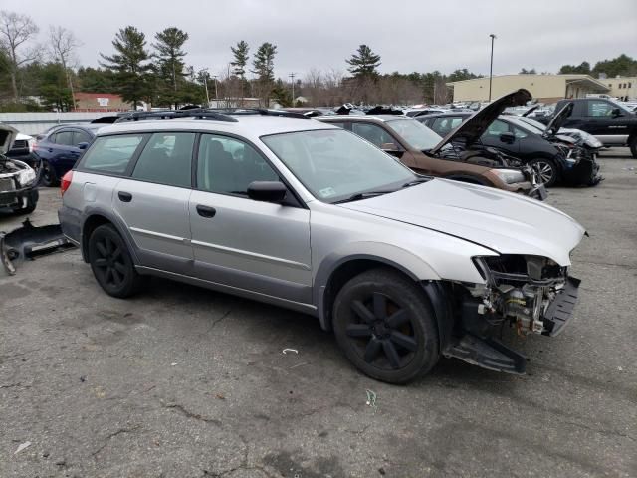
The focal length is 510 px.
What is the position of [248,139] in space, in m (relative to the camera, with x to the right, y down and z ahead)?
(-0.54, -0.76, 3.95)

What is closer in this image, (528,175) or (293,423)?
(293,423)

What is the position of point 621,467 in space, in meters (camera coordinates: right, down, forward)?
(1.49, 1.13, 2.54)

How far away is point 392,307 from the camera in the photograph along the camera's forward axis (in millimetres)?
3246

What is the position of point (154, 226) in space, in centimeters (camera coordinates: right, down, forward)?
(-142, -11, 447)

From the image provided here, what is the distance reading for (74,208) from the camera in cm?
527

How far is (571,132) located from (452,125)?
3.80 meters

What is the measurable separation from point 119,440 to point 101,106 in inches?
2779

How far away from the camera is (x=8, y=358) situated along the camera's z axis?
12.7 feet

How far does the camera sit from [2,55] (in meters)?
55.2

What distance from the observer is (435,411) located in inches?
120

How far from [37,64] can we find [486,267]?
7266 centimetres

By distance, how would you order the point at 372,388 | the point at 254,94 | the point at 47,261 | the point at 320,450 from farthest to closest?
the point at 254,94 → the point at 47,261 → the point at 372,388 → the point at 320,450

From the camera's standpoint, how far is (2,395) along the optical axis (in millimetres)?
3369

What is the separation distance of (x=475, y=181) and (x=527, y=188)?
677 mm

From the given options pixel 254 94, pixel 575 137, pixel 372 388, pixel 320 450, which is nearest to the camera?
pixel 320 450

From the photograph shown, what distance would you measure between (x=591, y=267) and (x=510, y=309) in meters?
3.17

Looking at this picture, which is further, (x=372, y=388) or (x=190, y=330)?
(x=190, y=330)

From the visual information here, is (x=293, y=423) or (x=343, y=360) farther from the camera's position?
(x=343, y=360)

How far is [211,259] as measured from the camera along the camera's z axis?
4.13 metres

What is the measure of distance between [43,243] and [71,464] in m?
4.65

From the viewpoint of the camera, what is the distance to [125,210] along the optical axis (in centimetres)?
469

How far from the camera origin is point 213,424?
299 centimetres
